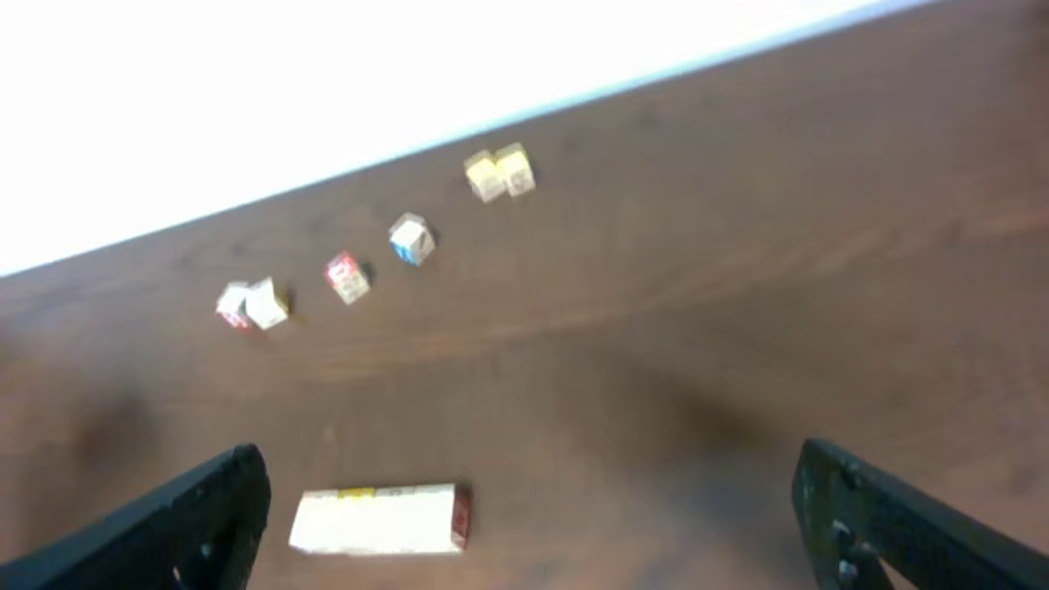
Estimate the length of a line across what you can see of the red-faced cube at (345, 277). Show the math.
Real size ≈ 4.7 cm
Endpoints: (332, 260), (361, 296)
Size in pixels = √((361 - 332)² + (296 - 260)²) = 46 px
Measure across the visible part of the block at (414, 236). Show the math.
Real size ≈ 4.1 cm
Endpoints: (398, 253), (427, 224)
Size in pixels = √((427 - 398)² + (253 - 224)²) = 41 px
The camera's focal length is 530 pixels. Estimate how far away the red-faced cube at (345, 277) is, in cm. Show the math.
Distance = focal length · real size / size in pixels = 530 · 4.7 / 46 = 54.2 cm
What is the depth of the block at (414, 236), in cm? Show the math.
Distance = focal length · real size / size in pixels = 530 · 4.1 / 41 = 53.0 cm
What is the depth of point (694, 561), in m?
0.313
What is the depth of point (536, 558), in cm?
34.0
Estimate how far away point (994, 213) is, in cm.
40.0
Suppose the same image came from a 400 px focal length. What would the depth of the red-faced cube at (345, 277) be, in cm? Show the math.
Distance = focal length · real size / size in pixels = 400 · 4.7 / 46 = 40.9 cm
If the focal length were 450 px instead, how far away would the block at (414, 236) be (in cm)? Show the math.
Distance = focal length · real size / size in pixels = 450 · 4.1 / 41 = 45.0 cm
